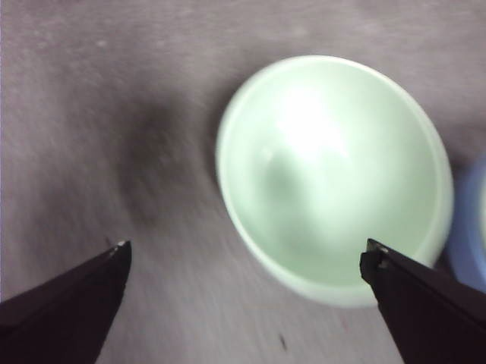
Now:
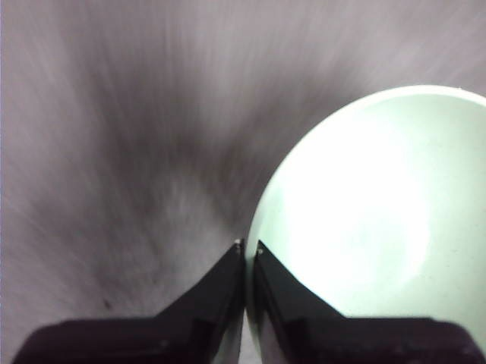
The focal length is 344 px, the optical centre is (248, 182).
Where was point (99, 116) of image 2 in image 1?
[96, 74]
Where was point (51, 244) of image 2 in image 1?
[54, 190]
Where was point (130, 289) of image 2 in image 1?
[130, 231]
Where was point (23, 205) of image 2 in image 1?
[26, 154]
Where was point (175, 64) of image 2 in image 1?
[167, 28]
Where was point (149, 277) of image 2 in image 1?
[148, 221]
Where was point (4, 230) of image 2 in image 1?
[9, 177]
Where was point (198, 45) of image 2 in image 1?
[188, 10]
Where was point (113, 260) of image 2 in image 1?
[113, 205]
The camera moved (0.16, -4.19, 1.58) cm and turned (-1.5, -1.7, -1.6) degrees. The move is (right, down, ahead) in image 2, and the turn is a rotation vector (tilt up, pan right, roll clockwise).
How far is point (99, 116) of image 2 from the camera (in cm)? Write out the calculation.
In image 1: (96, 74)
Lens distortion: small
Corrected for the turn = (96, 74) rotated by (1.5, 1.7, 1.6) degrees = (110, 61)
Shift in y = 61 − 116 = -55 px
Pixels from centre = 61 − 182 = -121 px
Depth = (focal length × move down − pixels from centre × move ahead) / shift = (344 × (-4.19) − (-121) × 1.58) / (-55) = (-1441.36 − (-191.18)) / (-55) = -1250.18 / (-55) = 22.7 cm
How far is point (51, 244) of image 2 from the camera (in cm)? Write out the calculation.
In image 1: (54, 190)
Lens distortion: small
Corrected for the turn = (54, 190) rotated by (1.5, 1.7, 1.6) degrees = (67, 176)
Shift in y = 176 − 244 = -68 px
Pixels from centre = 176 − 182 = -6 px
Depth = (focal length × move down − pixels from centre × move ahead) / shift = (344 × (-4.19) − (-6) × 1.58) / (-68) = (-1441.36 − (-9.48)) / (-68) = -1431.88 / (-68) = 21.1 cm
